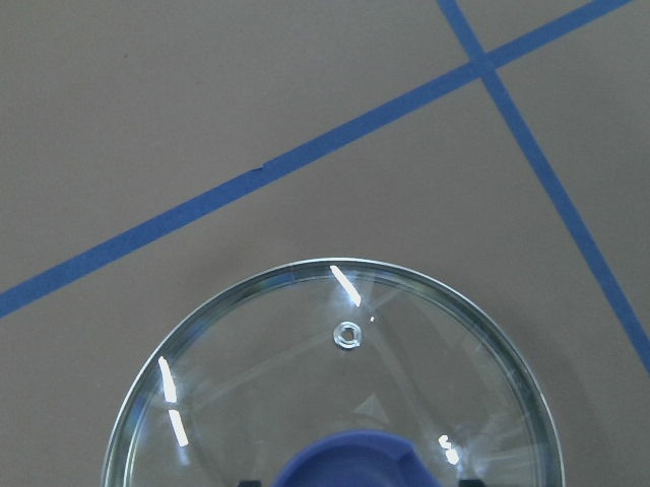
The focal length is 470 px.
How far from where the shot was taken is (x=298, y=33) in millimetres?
245

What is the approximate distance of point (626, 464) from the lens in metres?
0.243

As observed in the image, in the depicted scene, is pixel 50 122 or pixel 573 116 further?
pixel 573 116

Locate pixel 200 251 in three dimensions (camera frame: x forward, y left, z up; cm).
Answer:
(22.8, 6.0, -0.3)

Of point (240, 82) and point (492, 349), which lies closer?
point (492, 349)

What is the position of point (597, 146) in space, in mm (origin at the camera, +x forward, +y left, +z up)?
(260, -151, 55)

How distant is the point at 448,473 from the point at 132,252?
17.6 centimetres

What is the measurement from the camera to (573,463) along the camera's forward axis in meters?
0.240

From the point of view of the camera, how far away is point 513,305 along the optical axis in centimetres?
24.5

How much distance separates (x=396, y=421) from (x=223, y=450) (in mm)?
77

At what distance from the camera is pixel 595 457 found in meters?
0.242

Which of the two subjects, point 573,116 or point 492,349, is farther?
point 573,116

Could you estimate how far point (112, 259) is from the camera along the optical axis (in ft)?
0.729

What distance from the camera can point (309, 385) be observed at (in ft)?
0.700

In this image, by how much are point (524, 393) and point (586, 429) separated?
0.215 feet

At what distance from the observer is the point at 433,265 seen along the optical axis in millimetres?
241

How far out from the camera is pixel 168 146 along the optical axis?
0.231 meters

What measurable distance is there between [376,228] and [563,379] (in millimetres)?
125

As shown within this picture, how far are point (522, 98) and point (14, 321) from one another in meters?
0.278

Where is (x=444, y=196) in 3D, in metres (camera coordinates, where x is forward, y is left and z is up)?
(0.246, -0.062, 0.026)

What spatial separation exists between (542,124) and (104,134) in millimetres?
228
